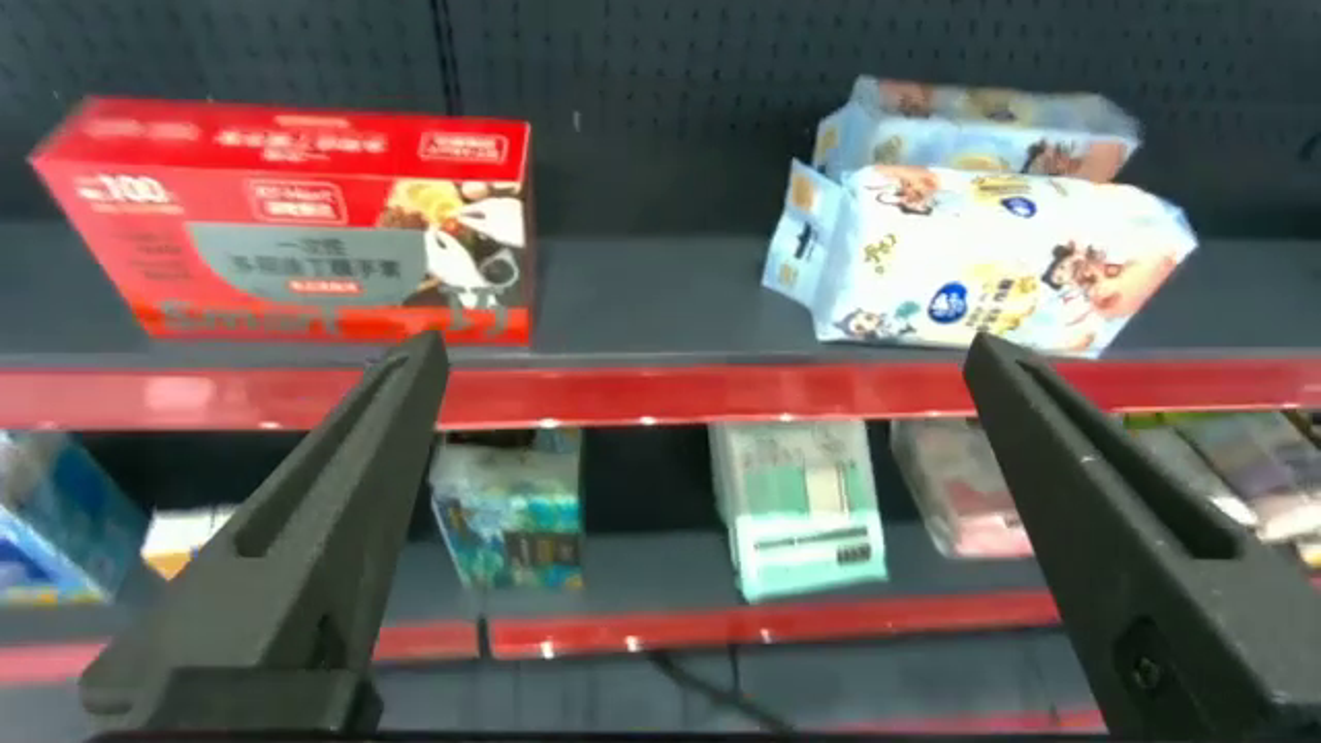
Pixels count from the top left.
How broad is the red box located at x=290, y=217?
About 134 mm

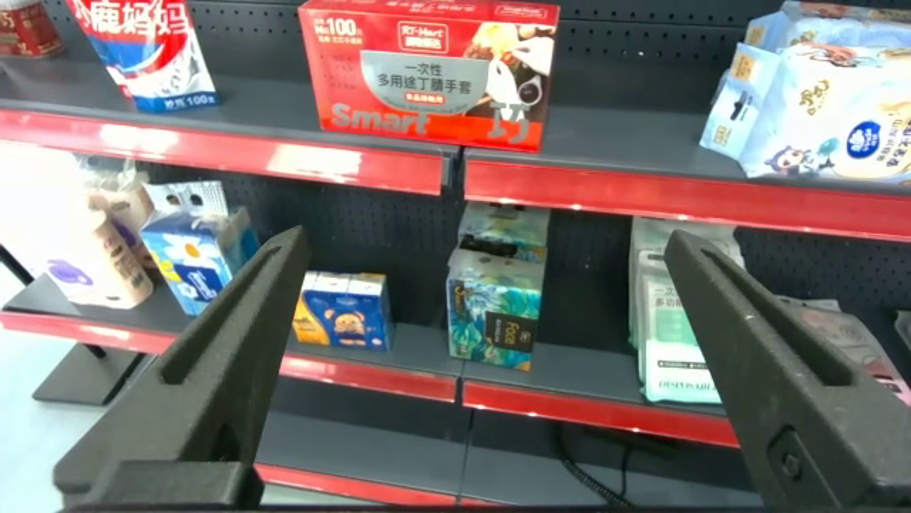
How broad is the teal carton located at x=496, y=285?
About 125 mm

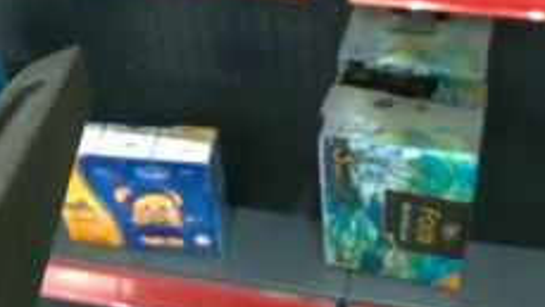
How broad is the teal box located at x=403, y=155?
About 127 mm

